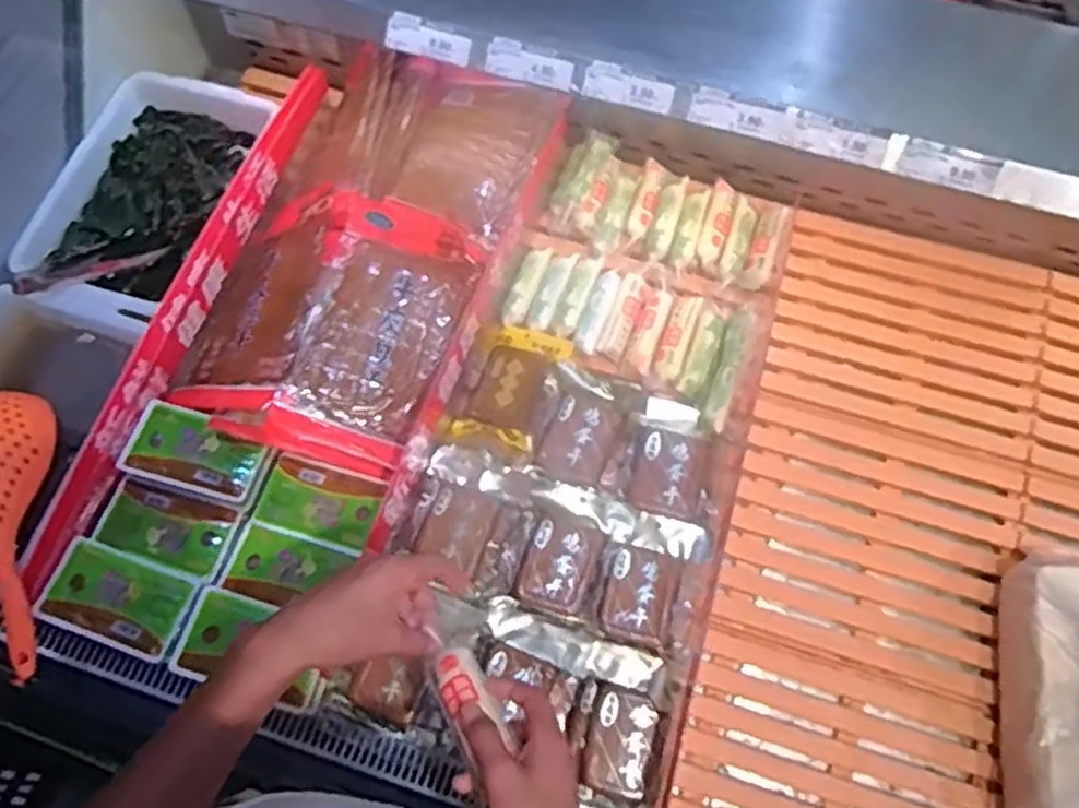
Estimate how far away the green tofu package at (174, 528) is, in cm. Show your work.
Endpoints: (106, 506), (229, 549)
Real size ≈ 14.3 cm
Apparent size = sqrt((229 - 106)^2 + (549 - 506)^2) = 130 px
Focal length ≈ 840 px
Distance = focal length * real size / apparent size = 840 * 14.3 / 130 = 92.4 cm
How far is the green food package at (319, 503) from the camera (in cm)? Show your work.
Endpoints: (263, 483), (375, 519)
Real size ≈ 13.0 cm
Apparent size = sqrt((375 - 263)^2 + (519 - 483)^2) = 118 px
Distance = focal length * real size / apparent size = 840 * 13.0 / 118 = 92.5 cm
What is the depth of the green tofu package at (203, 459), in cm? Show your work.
Endpoints: (132, 433), (263, 471)
Real size ≈ 15.2 cm
Apparent size = sqrt((263 - 132)^2 + (471 - 433)^2) = 136 px
Distance = focal length * real size / apparent size = 840 * 15.2 / 136 = 93.9 cm
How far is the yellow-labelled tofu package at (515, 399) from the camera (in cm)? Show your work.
Endpoints: (541, 331), (484, 447)
Real size ≈ 15.9 cm
Apparent size = sqrt((541 - 484)^2 + (447 - 331)^2) = 129 px
Distance = focal length * real size / apparent size = 840 * 15.9 / 129 = 103.5 cm
